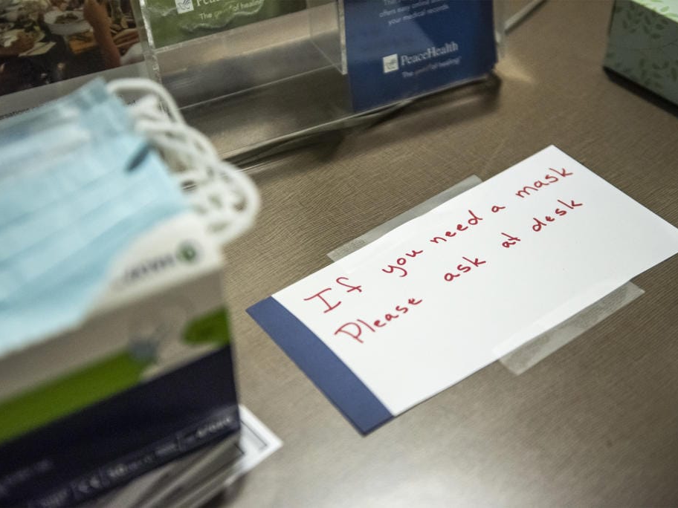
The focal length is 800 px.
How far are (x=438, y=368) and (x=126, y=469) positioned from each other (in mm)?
209

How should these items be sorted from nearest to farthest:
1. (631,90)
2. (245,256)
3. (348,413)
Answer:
1. (348,413)
2. (245,256)
3. (631,90)

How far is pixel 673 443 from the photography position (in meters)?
0.50

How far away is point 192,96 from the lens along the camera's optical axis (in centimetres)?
73

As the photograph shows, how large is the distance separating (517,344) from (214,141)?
0.32 metres

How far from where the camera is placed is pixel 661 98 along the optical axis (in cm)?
75

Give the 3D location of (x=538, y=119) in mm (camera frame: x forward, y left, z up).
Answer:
(734, -183, 123)

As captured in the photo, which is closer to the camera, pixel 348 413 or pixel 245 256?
pixel 348 413

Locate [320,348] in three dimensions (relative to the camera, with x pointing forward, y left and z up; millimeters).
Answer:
(548, 12, -65)

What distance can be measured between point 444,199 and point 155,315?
1.10 ft

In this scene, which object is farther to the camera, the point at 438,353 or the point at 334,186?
the point at 334,186

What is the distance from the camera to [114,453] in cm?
44

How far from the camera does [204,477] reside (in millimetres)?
481

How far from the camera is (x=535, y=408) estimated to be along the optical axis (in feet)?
1.70

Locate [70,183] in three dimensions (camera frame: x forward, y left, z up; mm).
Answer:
(398, 133, 35)

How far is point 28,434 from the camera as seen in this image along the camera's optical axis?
39cm

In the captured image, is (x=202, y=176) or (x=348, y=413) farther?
(x=348, y=413)

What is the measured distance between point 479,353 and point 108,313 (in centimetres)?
27

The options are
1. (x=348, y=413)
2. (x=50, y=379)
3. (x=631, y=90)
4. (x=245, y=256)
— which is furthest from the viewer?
(x=631, y=90)

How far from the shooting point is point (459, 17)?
0.72 m

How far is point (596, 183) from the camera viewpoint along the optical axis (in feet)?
2.19

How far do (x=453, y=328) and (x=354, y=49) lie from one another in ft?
0.88

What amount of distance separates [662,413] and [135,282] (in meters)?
0.35
